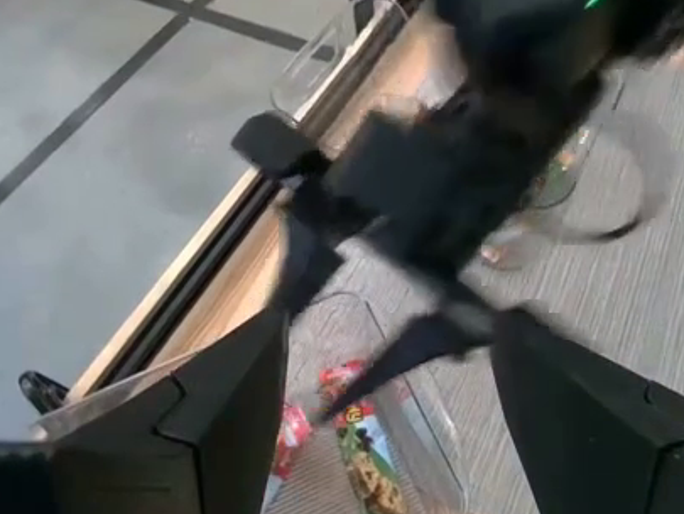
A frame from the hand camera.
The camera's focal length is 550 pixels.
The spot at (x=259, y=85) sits 192.3cm from the camera.
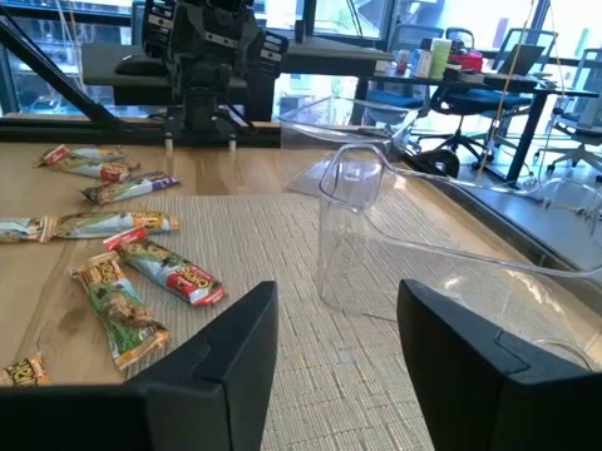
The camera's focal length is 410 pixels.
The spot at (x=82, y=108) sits 66.3cm from the camera.
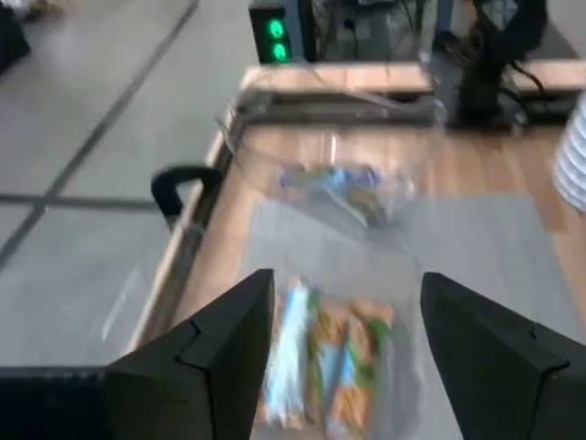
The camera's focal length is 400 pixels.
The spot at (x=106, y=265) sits 169.1cm from the camera.
